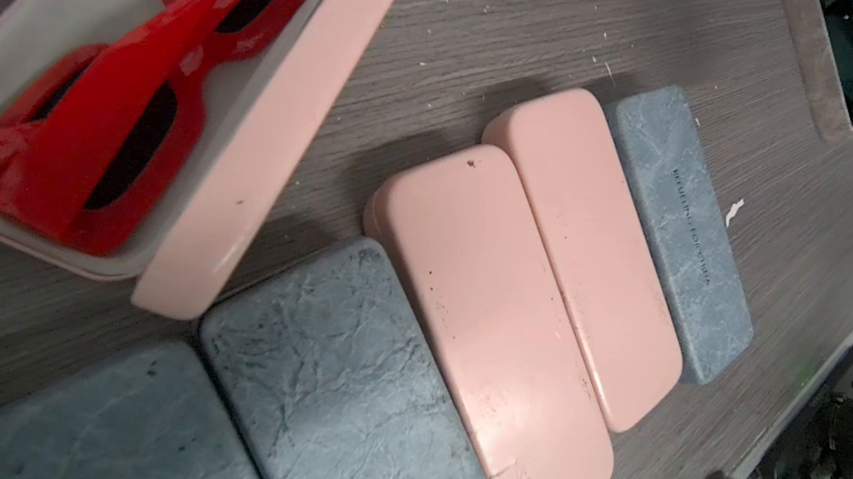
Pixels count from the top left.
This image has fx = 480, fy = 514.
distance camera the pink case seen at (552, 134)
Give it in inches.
That's 9.2 in.
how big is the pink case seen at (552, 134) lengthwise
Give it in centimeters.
Around 16.0 cm, longest side.
